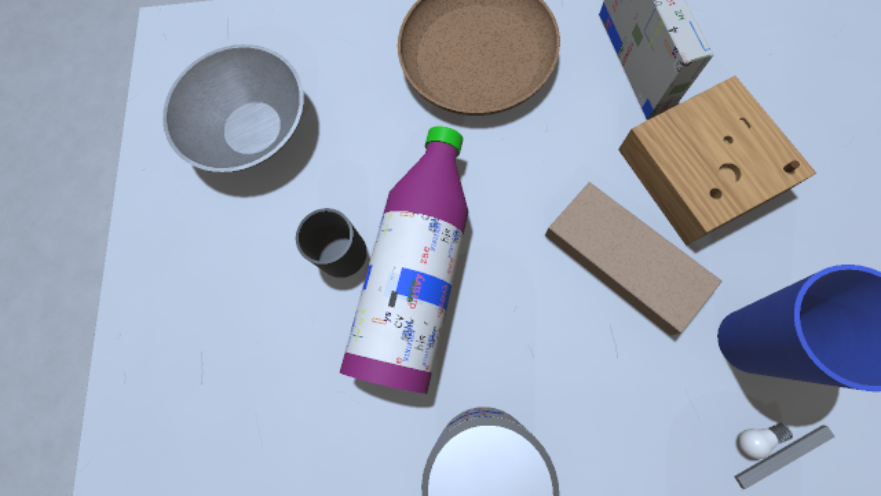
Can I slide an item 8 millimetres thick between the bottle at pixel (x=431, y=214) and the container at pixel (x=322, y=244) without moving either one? yep
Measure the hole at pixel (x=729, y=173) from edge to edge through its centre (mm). 17
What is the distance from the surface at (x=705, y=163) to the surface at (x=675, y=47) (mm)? 91
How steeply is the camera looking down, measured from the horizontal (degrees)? 74
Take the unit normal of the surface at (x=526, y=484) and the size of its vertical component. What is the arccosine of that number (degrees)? 0
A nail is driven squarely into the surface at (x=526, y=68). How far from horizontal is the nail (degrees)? 90
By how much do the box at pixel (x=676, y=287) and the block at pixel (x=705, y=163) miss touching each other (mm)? 17
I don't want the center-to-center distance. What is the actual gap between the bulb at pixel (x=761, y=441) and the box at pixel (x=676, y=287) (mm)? 80
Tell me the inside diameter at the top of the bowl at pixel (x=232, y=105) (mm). 117
